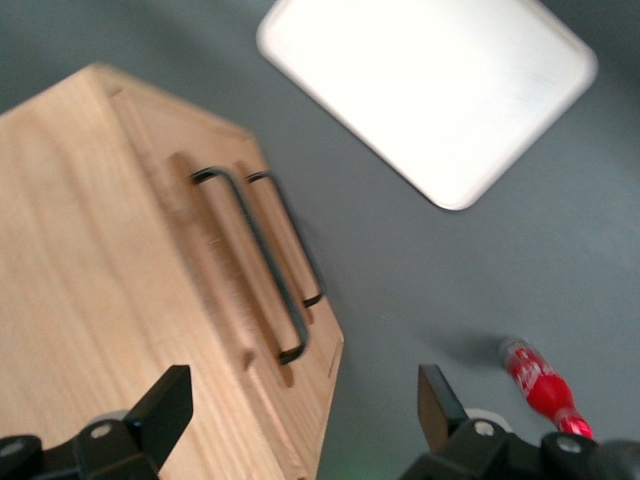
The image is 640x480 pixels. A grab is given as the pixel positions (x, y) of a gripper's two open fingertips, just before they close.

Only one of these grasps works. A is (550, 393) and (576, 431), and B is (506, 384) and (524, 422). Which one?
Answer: A

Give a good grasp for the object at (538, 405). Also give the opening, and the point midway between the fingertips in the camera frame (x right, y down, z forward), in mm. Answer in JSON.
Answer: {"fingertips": [[537, 426], [582, 395]], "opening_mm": 59, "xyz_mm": [263, 191, 426]}

